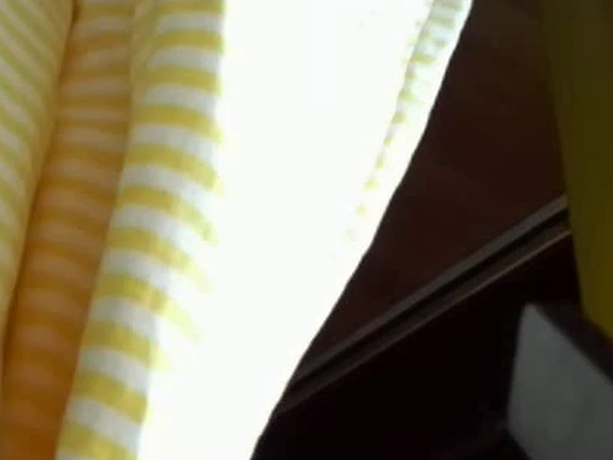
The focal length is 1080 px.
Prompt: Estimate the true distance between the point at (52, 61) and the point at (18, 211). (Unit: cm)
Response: 4.8 cm

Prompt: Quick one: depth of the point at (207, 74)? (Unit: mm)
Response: 186 mm

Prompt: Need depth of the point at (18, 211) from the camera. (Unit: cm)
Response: 19.2 cm

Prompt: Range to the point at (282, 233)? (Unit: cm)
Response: 20.1 cm

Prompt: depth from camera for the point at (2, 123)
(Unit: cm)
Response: 19.7 cm

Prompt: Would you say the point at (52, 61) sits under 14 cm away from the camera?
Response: nope

